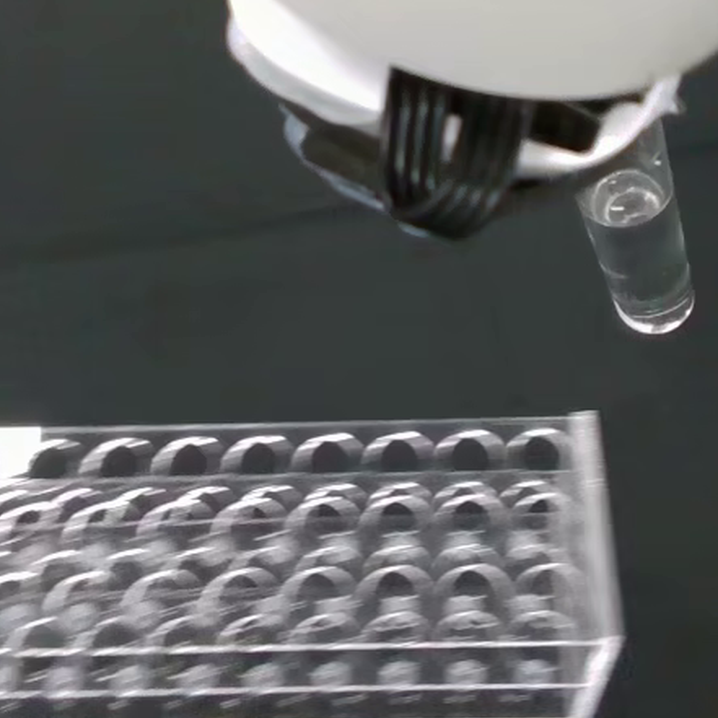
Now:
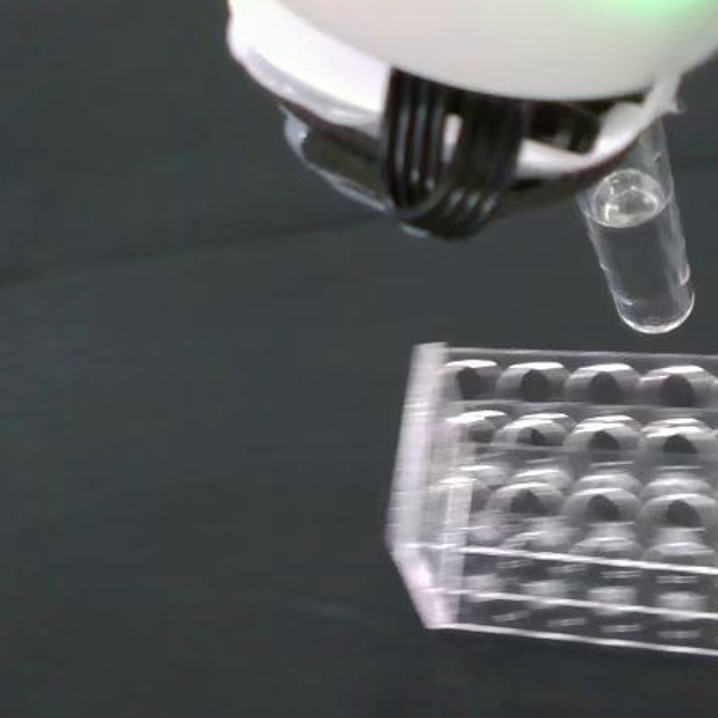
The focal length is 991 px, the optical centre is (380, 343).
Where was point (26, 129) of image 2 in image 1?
out of view
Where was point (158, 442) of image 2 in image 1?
out of view
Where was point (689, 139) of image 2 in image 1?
[212, 211]
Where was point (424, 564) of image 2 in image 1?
out of view
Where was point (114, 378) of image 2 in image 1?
out of view
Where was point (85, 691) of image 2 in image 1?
out of view
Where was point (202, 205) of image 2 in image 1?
out of view
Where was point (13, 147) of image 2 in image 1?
out of view
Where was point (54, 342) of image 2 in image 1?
out of view
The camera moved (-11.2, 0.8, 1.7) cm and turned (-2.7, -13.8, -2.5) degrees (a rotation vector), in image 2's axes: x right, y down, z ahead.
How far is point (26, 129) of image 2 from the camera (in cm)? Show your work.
Same point in image 1: out of view, so can't triangulate
Estimated depth ≈ 60.6 cm
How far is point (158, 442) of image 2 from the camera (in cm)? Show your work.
Same point in image 1: out of view, so can't triangulate
Estimated depth ≈ 44.9 cm
